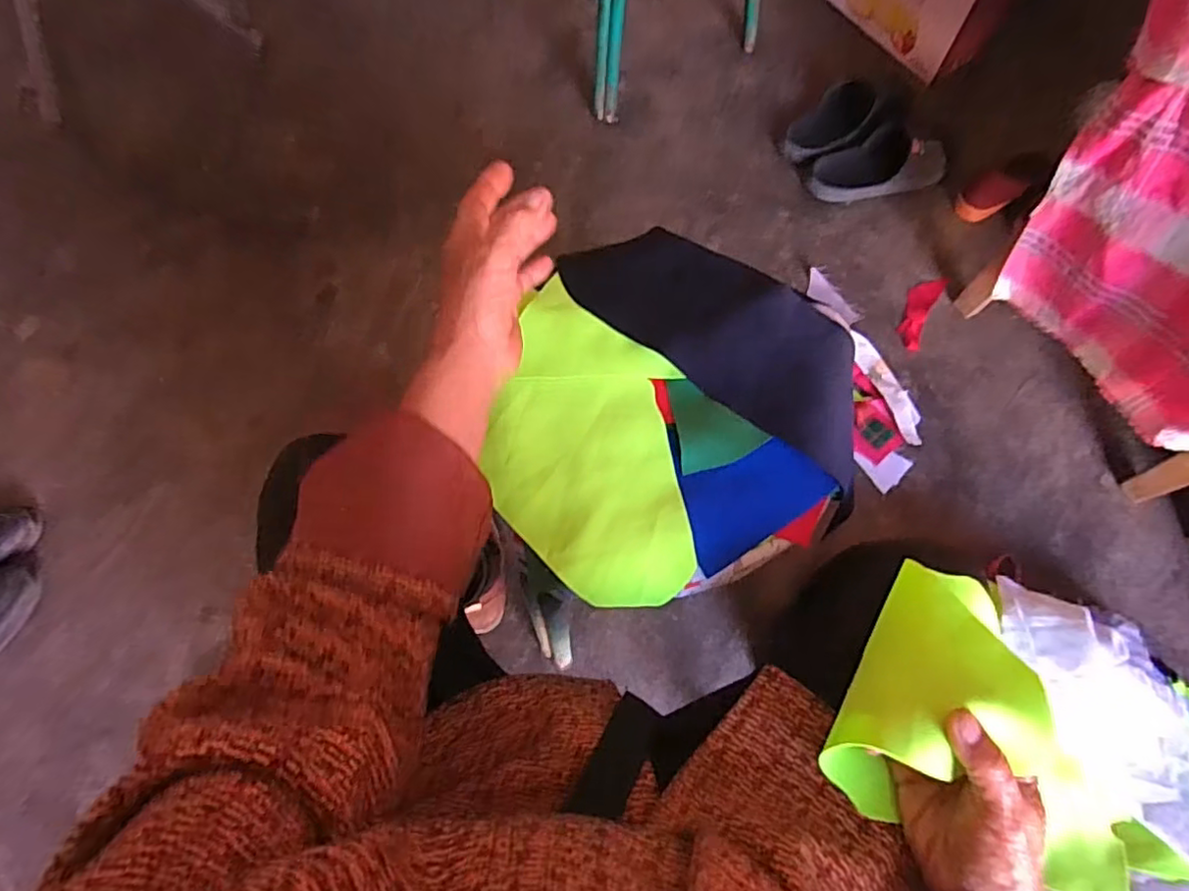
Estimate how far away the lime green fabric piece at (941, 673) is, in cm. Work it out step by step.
Edges: (898, 570), (897, 821)
Real size across the line of sight ≈ 14.5 cm
Size in pixels = sqrt((898 - 897)^2 + (821 - 570)^2) = 251 px
Focal length ≈ 630 px
Distance from the camera = focal length * real size / size in pixels = 630 * 14.5 / 251 = 36.4 cm
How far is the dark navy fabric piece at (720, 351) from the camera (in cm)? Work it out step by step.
Edges: (558, 257), (847, 517)
Real size across the line of sight ≈ 31.3 cm
Size in pixels = sqrt((847 - 558)^2 + (517 - 257)^2) = 389 px
Distance from the camera = focal length * real size / size in pixels = 630 * 31.3 / 389 = 50.7 cm
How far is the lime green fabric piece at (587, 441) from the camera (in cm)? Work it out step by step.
Edges: (559, 275), (581, 598)
Real size across the line of sight ≈ 24.3 cm
Size in pixels = sqrt((581 - 559)^2 + (598 - 275)^2) = 324 px
Distance from the camera = focal length * real size / size in pixels = 630 * 24.3 / 324 = 47.2 cm
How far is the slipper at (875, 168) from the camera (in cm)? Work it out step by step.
Edges: (805, 182), (945, 156)
Real size across the line of sight ≈ 23.6 cm
Size in pixels = sqrt((945 - 805)^2 + (182 - 156)^2) = 142 px
Distance from the camera = focal length * real size / size in pixels = 630 * 23.6 / 142 = 104.7 cm
